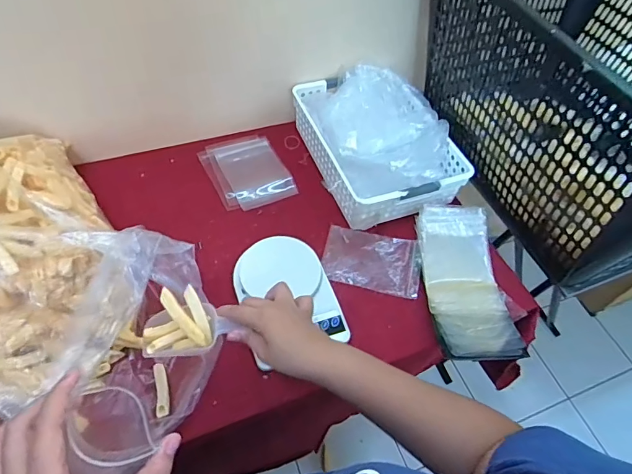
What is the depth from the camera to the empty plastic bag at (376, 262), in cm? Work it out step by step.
Edges: (323, 253), (420, 271)
True span across the line of sight ≈ 15.1 cm
Span in pixels = √((420 − 323)² + (271 − 253)²) = 99 px
Focal length ≈ 440 px
Depth = focal length × true span ÷ span in pixels = 440 × 15.1 ÷ 99 = 67.1 cm
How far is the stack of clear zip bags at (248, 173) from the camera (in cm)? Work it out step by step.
Edges: (229, 140), (265, 205)
True span across the line of sight ≈ 12.9 cm
Span in pixels = √((265 − 229)² + (205 − 140)²) = 74 px
Depth = focal length × true span ÷ span in pixels = 440 × 12.9 ÷ 74 = 76.7 cm
